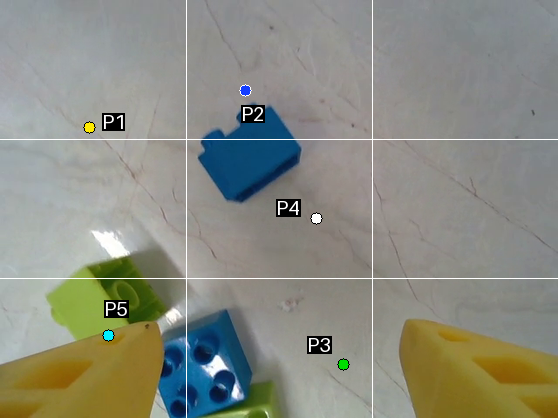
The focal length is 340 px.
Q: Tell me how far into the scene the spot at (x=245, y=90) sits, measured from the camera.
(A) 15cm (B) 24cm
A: A
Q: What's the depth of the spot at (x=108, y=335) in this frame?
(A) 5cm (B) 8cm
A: B
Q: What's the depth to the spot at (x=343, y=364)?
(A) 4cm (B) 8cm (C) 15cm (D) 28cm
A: C
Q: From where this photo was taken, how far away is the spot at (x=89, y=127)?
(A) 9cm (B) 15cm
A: B
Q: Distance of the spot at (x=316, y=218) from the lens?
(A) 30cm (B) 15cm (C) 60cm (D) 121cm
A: B
